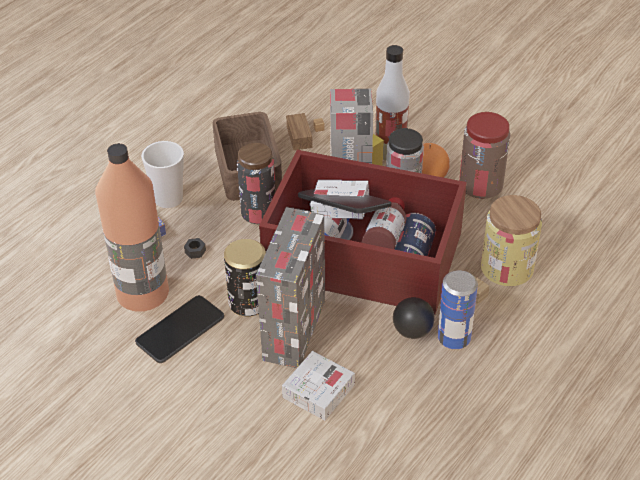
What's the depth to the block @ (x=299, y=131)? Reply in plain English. Roughly 2.15 m.
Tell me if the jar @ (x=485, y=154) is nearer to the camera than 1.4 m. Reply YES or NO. NO
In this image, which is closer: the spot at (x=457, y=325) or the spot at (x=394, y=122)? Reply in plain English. The spot at (x=457, y=325) is in front.
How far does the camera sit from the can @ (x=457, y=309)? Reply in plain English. Approximately 1.73 m.
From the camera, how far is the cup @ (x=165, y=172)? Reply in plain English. 1.97 m, roughly.
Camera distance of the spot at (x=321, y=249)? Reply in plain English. Around 1.77 m.
